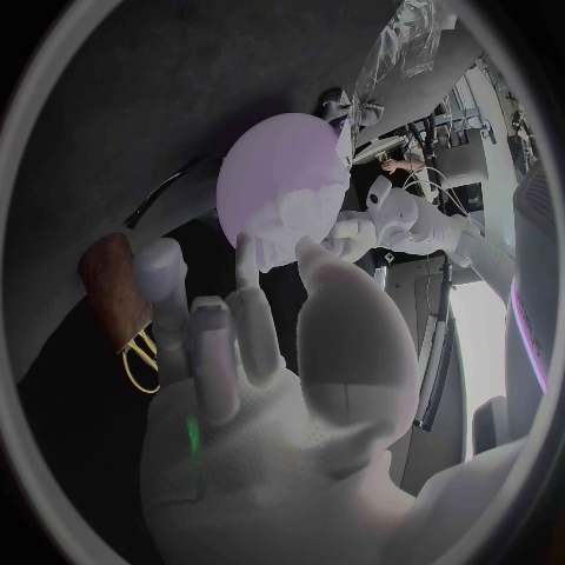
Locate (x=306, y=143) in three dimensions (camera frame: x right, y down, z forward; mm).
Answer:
(27, -108, 130)

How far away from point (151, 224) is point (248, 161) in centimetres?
19.8

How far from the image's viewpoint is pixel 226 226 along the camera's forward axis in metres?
0.194

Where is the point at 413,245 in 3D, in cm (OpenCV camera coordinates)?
(27.8, -6.0, 25.4)

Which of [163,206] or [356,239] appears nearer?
[163,206]

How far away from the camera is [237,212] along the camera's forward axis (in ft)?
0.565

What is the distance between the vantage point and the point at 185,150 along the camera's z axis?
0.129 meters

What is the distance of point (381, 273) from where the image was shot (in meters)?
2.490

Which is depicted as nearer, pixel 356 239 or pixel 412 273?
pixel 356 239

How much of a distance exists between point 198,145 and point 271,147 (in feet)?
0.268

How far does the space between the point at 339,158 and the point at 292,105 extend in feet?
0.294

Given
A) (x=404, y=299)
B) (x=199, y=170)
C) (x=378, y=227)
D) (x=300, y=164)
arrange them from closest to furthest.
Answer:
1. (x=300, y=164)
2. (x=199, y=170)
3. (x=378, y=227)
4. (x=404, y=299)

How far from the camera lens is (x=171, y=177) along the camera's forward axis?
0.150m

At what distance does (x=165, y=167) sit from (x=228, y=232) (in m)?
0.102

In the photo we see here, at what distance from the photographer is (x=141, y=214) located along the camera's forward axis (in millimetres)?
157

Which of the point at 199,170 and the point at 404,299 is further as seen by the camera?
the point at 404,299

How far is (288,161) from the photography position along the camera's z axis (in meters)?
0.136

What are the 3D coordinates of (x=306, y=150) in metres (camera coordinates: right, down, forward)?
(0.027, -0.102, 0.131)

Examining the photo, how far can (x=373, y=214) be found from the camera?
0.842 ft

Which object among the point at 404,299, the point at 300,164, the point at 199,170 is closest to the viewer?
the point at 300,164

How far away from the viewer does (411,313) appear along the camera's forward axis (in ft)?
5.176

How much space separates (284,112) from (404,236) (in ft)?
0.902

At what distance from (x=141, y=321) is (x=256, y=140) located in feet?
0.741
